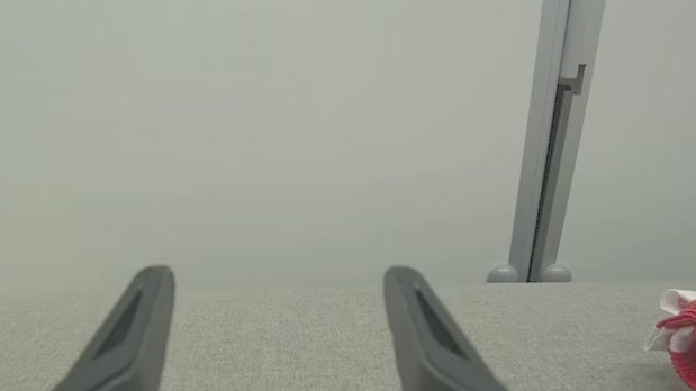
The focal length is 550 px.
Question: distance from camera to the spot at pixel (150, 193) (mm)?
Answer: 742 mm.

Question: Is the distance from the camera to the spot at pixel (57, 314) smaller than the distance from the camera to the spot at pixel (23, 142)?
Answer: Yes.

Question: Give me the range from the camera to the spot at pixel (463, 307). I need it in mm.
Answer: 432 mm.

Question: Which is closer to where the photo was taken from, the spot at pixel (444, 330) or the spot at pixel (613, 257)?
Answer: The spot at pixel (444, 330).

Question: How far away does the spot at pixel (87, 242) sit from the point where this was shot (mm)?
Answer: 762 mm.

